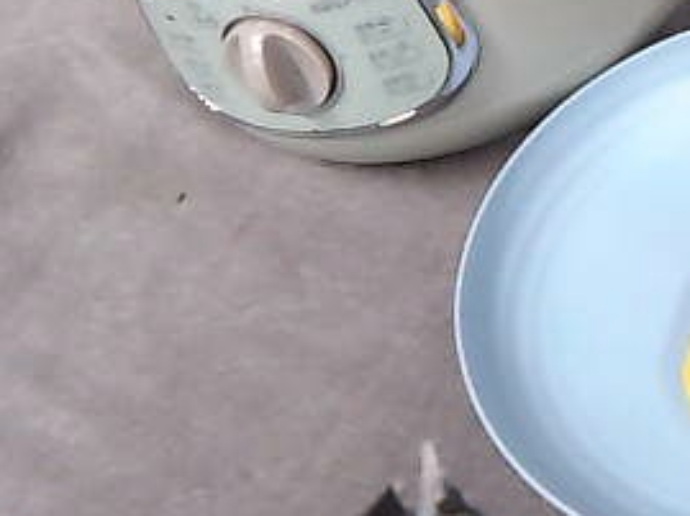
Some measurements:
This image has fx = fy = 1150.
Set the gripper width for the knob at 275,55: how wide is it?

39mm

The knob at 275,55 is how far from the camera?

380mm

